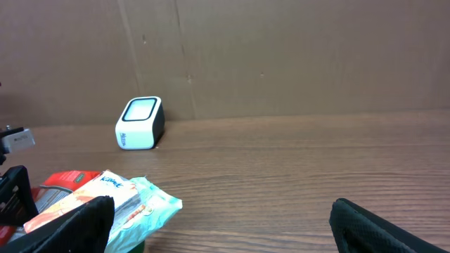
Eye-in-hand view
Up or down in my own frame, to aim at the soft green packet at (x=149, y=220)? down
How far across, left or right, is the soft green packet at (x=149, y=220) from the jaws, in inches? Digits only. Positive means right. -2.5
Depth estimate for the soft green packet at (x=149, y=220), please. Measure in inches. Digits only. 7.7
